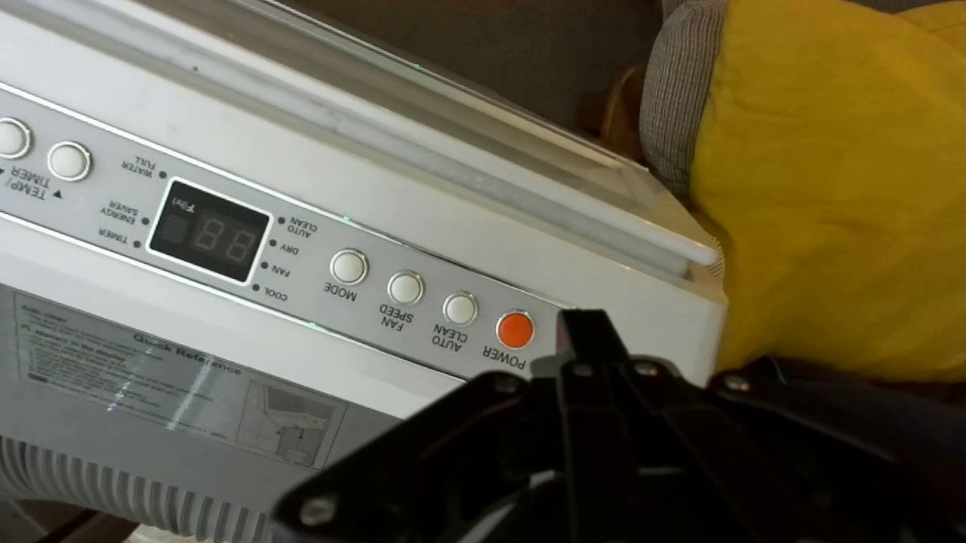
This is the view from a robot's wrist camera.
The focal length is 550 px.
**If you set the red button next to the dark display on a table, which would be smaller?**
The red button.

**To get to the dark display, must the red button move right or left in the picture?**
Left.

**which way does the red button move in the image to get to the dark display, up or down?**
Up.

